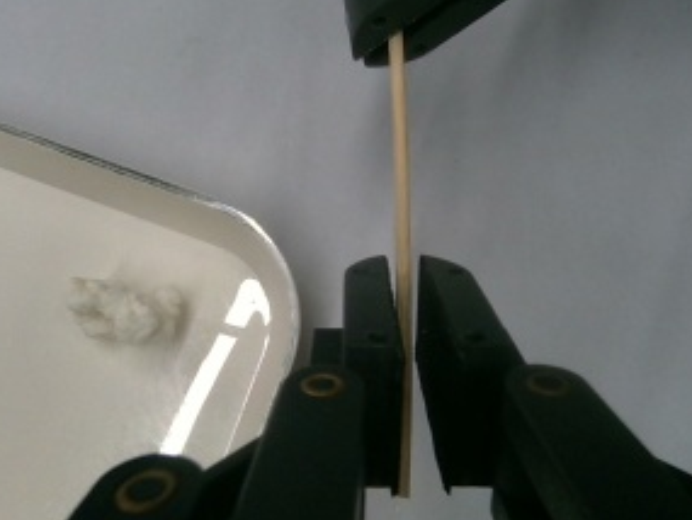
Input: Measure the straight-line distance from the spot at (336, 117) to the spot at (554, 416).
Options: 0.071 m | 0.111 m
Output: 0.111 m
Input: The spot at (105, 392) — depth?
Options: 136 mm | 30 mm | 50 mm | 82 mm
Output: 136 mm
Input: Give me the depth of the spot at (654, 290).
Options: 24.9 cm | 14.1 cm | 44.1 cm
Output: 14.1 cm
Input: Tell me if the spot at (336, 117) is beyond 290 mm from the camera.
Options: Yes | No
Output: No
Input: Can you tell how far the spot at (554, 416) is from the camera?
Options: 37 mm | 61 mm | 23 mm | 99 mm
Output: 61 mm
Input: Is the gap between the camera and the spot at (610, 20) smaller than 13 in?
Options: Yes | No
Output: Yes
